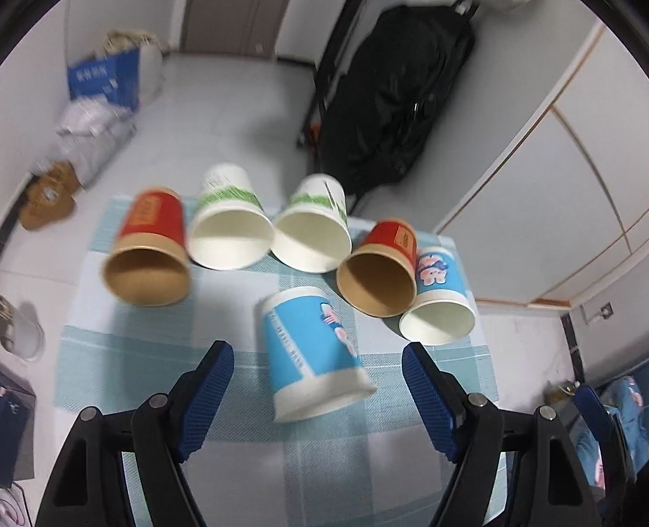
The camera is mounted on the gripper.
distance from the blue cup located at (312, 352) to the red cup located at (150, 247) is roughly 11.9 cm
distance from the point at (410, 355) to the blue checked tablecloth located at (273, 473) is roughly 13.9 cm
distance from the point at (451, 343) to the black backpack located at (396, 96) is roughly 38.0 cm
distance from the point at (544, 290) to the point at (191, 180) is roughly 135.5 cm
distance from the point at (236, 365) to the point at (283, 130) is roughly 125.6 cm
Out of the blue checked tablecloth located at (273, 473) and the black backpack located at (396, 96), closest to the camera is the blue checked tablecloth.
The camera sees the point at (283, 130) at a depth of 119.6 cm.
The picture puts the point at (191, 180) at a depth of 83.5 cm.
